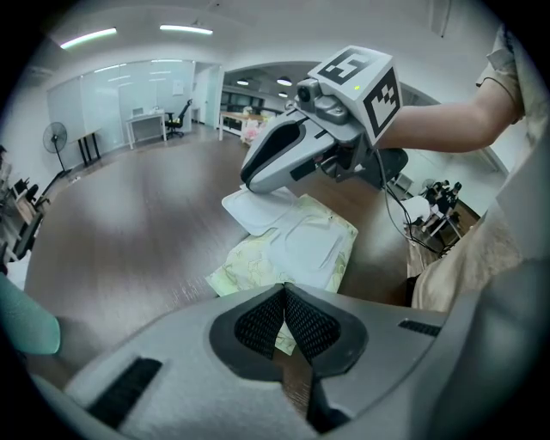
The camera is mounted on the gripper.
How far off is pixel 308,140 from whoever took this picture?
Pixel 308,140 sits about 11.3 centimeters away.
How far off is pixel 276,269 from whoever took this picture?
Pixel 276,269 sits about 10.7 centimeters away.
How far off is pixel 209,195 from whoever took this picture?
Pixel 209,195 sits about 23.6 centimeters away.
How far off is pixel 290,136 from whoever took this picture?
Pixel 290,136 sits about 14.9 centimeters away.
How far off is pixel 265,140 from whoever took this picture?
Pixel 265,140 sits about 14.8 centimeters away.
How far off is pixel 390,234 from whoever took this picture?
Pixel 390,234 sits about 30.1 centimeters away.
